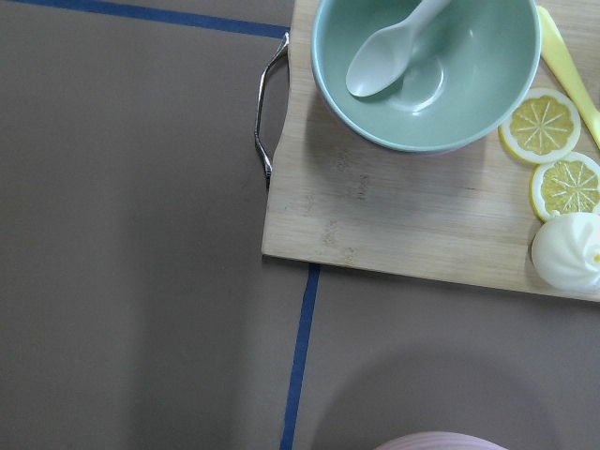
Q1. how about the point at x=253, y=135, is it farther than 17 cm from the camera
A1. Yes.

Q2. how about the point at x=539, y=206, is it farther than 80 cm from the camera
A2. No.

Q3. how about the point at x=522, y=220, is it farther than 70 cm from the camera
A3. No.

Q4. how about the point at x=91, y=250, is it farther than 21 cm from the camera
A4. Yes.

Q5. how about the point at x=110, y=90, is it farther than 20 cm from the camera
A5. Yes.

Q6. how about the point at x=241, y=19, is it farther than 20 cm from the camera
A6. Yes.

